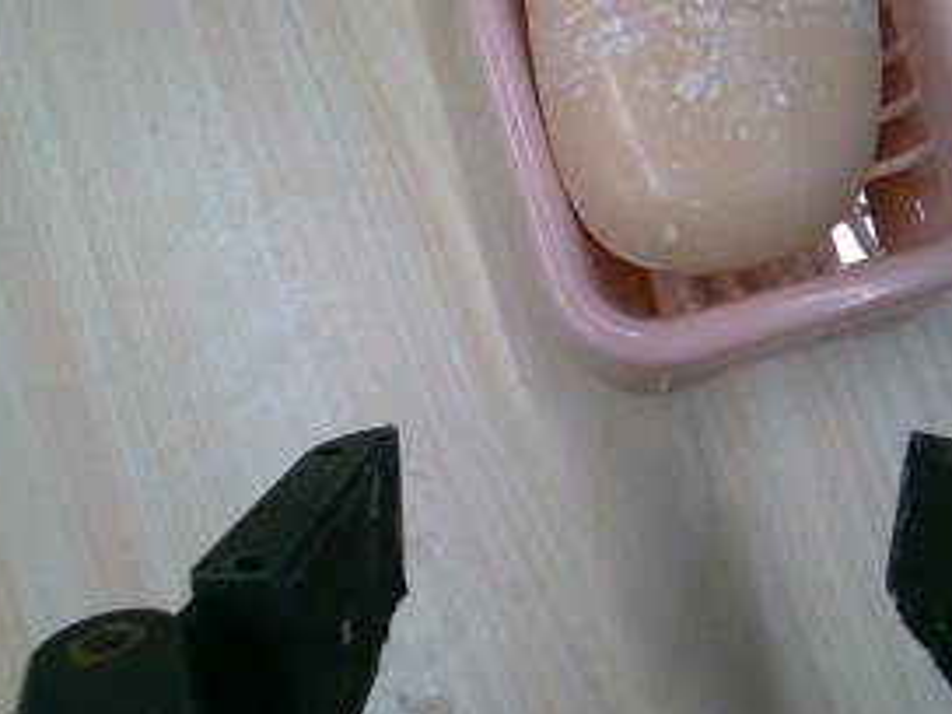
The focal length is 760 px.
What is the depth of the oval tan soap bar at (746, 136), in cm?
12.3
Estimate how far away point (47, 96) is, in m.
0.17
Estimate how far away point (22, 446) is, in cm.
17.1
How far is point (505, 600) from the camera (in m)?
0.16
